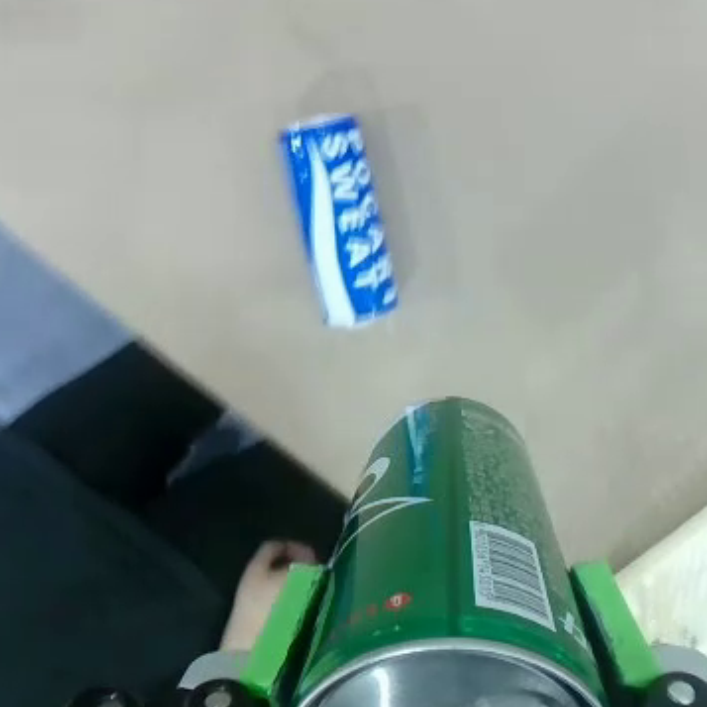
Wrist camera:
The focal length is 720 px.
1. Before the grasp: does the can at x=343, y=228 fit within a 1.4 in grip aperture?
No
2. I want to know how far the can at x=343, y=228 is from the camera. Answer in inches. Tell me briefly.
Roughly 16.9 in.
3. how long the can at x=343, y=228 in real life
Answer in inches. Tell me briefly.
Around 5.1 in, longest side.
